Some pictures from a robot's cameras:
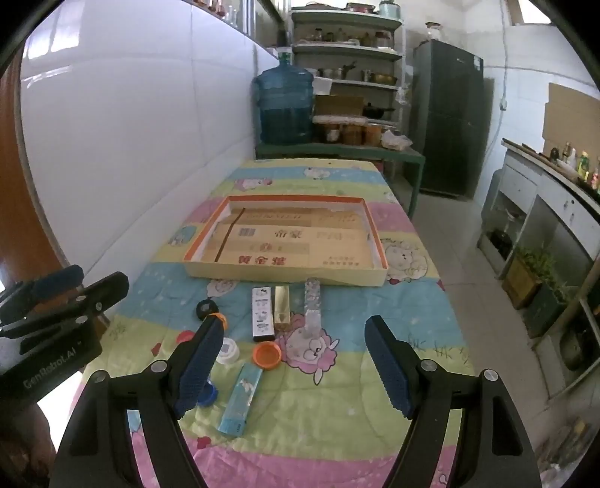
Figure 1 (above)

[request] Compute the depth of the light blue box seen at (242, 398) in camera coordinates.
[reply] Looks like 190 millimetres.
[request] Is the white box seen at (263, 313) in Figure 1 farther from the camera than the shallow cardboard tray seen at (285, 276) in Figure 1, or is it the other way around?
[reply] The shallow cardboard tray lies farther out.
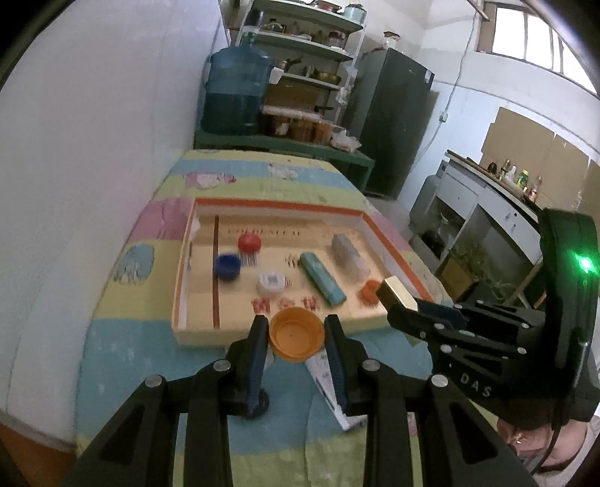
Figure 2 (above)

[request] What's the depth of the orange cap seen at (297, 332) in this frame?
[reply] 120 millimetres, roughly.
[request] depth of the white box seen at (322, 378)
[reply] The white box seen at (322, 378) sits about 182 millimetres away.
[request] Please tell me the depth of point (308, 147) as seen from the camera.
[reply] 887 millimetres, roughly.
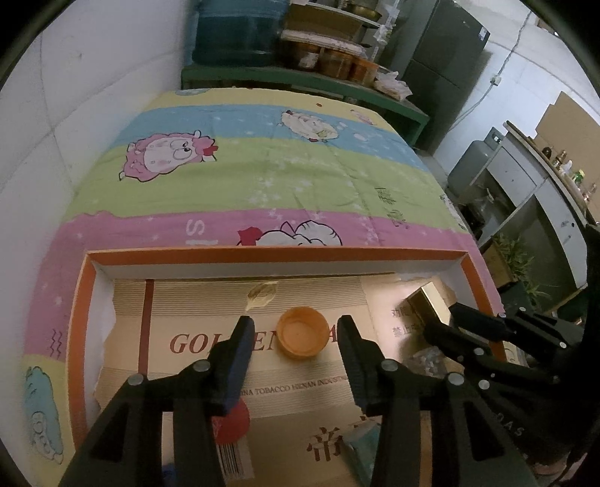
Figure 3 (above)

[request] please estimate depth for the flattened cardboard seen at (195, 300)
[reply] About 131 millimetres.
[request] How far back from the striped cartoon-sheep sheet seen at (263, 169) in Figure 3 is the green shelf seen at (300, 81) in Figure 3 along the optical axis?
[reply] The gap is 286 millimetres.
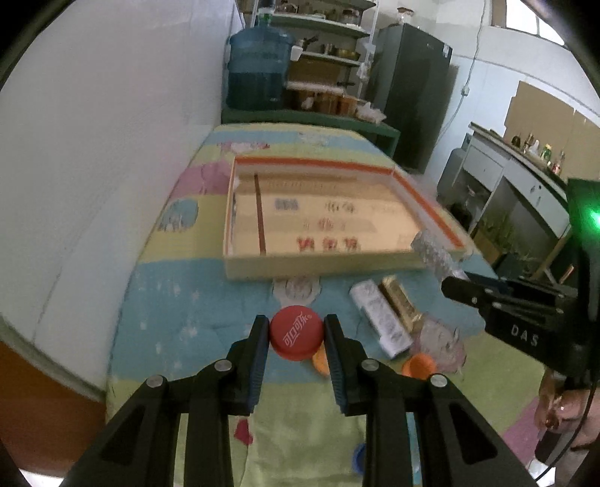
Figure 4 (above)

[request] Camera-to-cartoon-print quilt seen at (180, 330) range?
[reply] The camera is 166 millimetres from the cartoon-print quilt seen at (180, 330).
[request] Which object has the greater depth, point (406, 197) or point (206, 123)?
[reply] Point (206, 123) lies farther out.
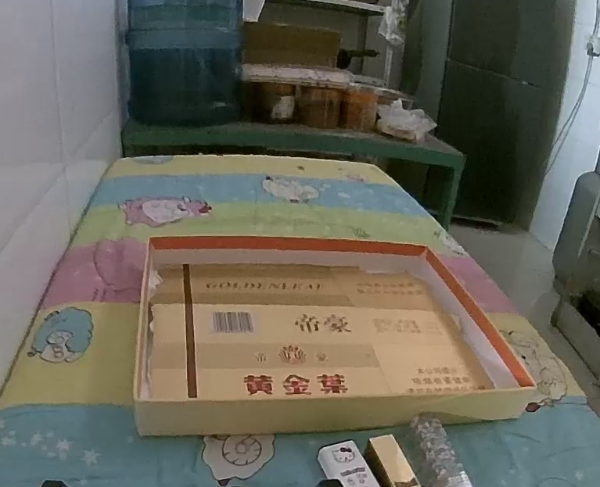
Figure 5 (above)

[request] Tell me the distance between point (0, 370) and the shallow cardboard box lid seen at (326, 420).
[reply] The distance is about 237 millimetres.
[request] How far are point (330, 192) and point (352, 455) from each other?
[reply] About 518 millimetres, straight-line.
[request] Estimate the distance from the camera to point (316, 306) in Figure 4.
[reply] It's roughly 201 millimetres from the lens.
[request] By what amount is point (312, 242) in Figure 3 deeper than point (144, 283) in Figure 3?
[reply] by 51 millimetres
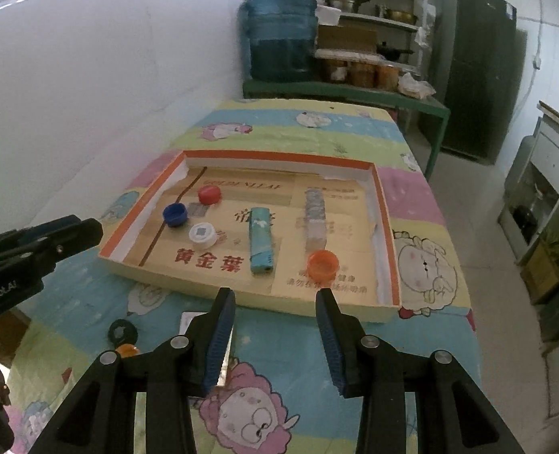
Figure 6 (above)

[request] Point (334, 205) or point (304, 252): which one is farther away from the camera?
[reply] Point (334, 205) is more distant.
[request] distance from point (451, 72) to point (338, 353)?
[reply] Straight line: 2006 millimetres.
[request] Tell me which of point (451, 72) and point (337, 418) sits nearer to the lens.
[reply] That's point (337, 418).
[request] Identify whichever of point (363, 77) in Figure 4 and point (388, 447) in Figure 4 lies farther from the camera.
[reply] Point (363, 77) in Figure 4, it's more distant.
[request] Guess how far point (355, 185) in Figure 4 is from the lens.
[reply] 376 millimetres from the camera.
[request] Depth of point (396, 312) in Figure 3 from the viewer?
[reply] It's 158 millimetres away.
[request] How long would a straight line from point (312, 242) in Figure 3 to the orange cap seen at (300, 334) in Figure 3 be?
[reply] I get 76 millimetres.
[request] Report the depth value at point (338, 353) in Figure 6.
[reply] The depth is 74 millimetres.
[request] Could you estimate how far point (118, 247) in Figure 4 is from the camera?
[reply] Point (118, 247) in Figure 4 sits about 174 millimetres away.
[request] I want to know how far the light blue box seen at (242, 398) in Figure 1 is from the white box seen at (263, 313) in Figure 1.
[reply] That's roughly 108 millimetres.
